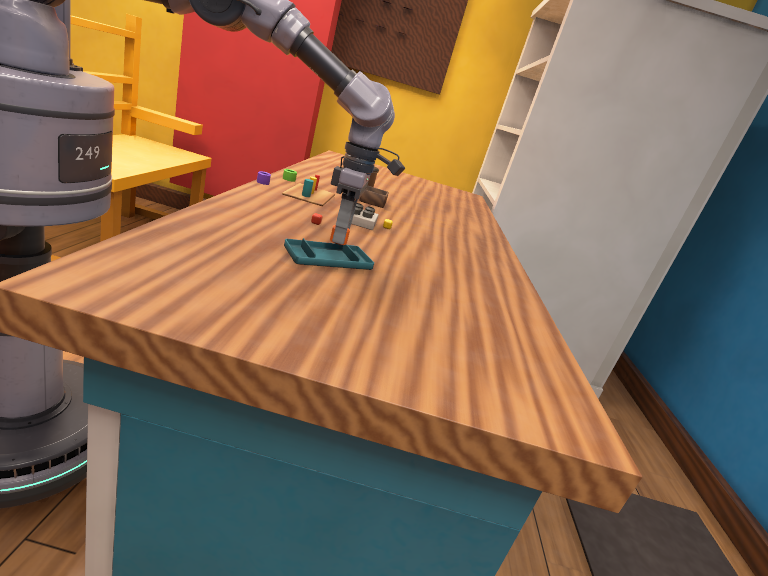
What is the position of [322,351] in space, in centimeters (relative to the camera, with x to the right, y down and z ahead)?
(-8.9, 9.1, 64.7)

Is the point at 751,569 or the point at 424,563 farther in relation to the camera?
the point at 751,569

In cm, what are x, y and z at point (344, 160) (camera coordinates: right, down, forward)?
(-7.9, -25.4, 89.5)

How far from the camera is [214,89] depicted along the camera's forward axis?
290.1cm

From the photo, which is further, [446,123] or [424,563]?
[446,123]

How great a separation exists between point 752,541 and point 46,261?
246.6 centimetres

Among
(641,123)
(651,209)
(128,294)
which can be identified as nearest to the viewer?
(128,294)

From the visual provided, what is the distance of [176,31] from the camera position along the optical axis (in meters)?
3.054

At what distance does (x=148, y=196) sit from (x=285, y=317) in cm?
327.6

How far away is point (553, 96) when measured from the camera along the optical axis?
195.2 cm

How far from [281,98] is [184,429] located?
260.6cm

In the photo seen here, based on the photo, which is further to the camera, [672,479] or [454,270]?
[672,479]

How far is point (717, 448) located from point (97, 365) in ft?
8.000

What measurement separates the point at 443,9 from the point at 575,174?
5.035ft

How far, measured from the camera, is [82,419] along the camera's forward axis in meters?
1.137

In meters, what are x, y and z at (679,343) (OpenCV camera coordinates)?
(1.627, 0.306, 2.473)

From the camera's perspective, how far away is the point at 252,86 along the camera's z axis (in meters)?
2.871

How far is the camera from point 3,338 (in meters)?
0.976

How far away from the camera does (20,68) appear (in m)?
0.781

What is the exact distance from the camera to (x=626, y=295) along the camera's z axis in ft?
7.370

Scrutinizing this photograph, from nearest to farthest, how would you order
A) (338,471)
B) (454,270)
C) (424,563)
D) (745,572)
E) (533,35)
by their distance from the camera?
(338,471) → (424,563) → (454,270) → (745,572) → (533,35)

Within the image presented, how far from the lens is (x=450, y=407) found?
608 millimetres

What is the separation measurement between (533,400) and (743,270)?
214.8 cm
